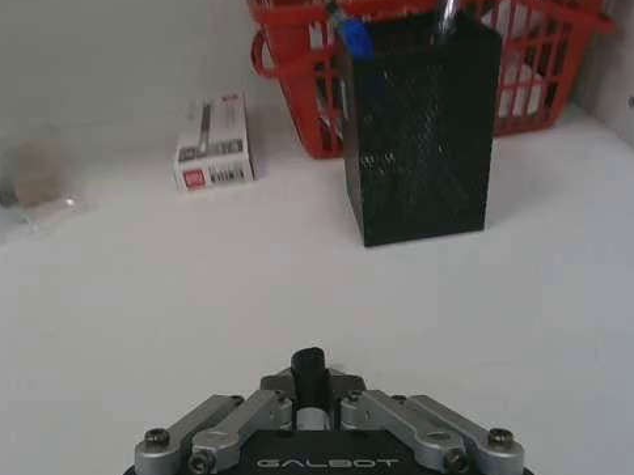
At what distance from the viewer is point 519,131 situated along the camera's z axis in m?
0.404

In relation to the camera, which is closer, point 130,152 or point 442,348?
point 442,348

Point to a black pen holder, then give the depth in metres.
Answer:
[419, 126], 0.267 metres

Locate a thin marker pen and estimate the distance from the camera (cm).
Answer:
(309,372), 19.4 cm

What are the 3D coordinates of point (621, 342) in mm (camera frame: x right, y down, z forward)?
(135, 47, 232)

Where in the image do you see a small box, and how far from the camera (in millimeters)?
(215, 143), 402 millimeters

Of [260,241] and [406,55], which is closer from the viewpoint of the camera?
[406,55]

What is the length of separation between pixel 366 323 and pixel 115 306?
0.471ft

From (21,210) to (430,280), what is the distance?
314 millimetres

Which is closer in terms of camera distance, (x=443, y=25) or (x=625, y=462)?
(x=625, y=462)

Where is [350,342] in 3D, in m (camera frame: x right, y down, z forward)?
(0.016, 0.051, 0.248)

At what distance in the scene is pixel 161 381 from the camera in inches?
9.37

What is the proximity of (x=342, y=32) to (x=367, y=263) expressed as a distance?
12.3 centimetres

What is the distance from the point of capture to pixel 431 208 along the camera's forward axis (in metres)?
0.296

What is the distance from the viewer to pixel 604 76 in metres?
0.400

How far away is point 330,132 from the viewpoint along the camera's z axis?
1.278 feet

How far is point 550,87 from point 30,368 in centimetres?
38.4

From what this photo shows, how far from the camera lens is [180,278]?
0.303 meters

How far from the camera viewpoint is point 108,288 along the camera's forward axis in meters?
0.302

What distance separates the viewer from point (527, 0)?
325 mm
